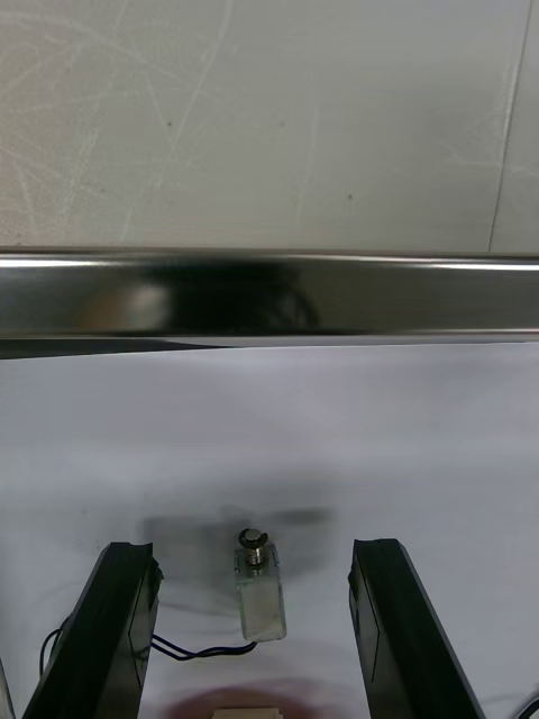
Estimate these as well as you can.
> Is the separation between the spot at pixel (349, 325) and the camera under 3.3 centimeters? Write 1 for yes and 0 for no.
0
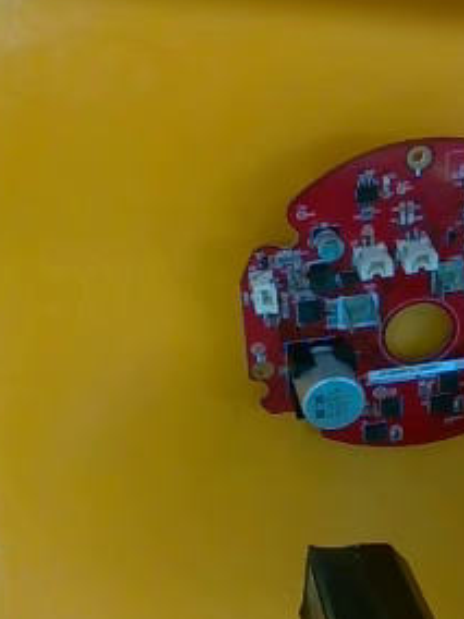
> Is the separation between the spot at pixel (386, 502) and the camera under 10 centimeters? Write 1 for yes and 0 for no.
0
